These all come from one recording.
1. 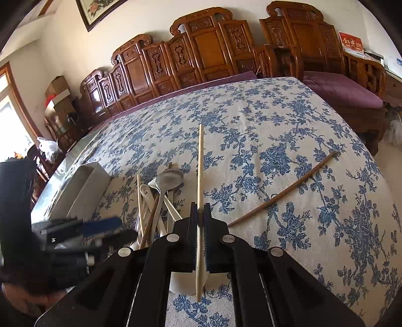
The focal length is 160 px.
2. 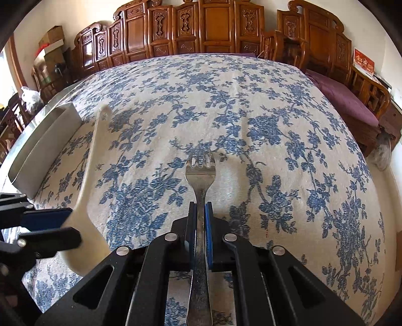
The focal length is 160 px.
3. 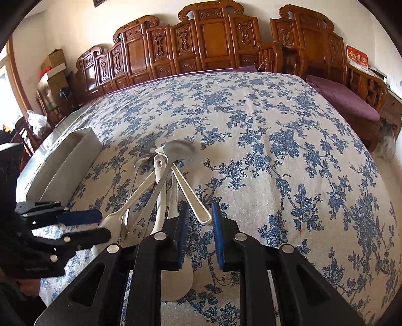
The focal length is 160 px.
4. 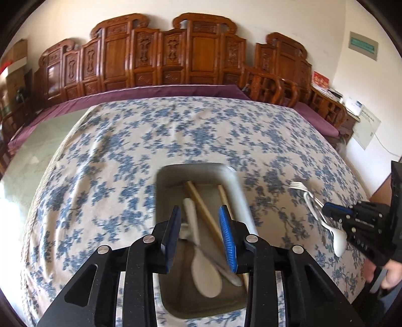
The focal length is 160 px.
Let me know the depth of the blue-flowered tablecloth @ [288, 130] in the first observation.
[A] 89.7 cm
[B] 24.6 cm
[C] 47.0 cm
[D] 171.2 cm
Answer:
B
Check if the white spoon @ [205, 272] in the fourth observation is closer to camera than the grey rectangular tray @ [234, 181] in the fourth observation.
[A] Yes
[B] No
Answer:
A
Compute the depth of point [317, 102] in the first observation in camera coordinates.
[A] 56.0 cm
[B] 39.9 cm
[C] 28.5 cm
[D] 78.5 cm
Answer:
C
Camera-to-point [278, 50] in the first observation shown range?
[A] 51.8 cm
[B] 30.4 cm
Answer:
A
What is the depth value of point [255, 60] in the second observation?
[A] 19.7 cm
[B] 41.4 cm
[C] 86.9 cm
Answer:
B
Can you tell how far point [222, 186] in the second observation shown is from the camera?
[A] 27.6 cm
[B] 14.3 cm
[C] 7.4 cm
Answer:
B
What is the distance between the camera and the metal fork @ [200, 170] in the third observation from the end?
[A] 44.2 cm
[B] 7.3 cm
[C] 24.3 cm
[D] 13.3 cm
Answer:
D
